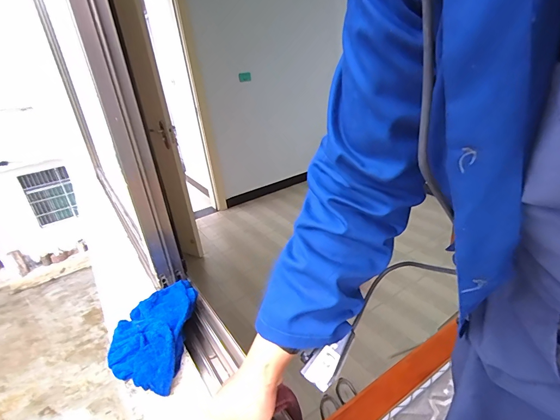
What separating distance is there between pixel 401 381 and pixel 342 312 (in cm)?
82.5

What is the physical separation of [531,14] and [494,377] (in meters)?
0.39

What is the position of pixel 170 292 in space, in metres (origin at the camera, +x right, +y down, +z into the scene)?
(-0.202, 0.152, 0.622)

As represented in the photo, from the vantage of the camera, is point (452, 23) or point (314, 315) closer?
point (452, 23)

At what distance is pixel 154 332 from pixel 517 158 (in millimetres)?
517

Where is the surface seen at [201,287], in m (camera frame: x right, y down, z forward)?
(-0.521, 0.516, 2.253)

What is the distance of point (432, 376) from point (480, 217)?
101.7 cm

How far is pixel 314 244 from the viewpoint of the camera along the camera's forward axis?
34.4 centimetres

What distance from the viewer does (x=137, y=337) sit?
539 millimetres

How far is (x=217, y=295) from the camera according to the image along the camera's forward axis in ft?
7.01

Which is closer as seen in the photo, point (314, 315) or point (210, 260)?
point (314, 315)

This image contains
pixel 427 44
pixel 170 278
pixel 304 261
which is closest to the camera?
pixel 427 44

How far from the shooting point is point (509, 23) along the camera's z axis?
149mm

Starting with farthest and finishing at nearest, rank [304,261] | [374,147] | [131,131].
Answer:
[131,131], [304,261], [374,147]

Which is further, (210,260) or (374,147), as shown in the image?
(210,260)

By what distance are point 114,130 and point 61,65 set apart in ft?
2.83

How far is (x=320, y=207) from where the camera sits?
0.34 metres

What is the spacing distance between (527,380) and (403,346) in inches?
53.80

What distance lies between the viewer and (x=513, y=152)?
0.586ft

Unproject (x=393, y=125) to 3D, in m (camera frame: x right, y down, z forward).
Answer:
(0.085, -0.063, 0.255)

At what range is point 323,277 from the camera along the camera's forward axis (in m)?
0.33

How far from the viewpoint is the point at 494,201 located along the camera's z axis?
19.8 cm

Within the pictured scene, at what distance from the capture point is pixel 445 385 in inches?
39.43
